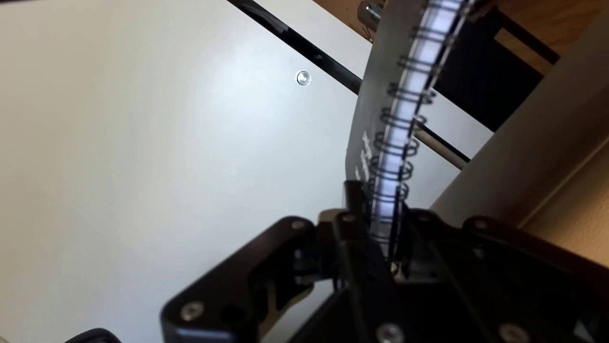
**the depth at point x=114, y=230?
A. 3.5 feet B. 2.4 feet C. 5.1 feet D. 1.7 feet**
C

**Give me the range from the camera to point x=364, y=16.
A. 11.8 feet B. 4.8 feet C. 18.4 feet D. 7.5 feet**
B

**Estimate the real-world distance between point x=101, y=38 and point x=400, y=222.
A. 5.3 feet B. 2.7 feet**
A

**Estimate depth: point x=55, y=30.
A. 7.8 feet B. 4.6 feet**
B

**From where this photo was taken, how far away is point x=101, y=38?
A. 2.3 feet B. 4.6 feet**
B

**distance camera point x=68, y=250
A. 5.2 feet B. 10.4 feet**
A

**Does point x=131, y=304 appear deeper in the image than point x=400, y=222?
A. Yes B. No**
A

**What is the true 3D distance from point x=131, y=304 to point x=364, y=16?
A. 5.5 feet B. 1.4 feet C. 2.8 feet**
A

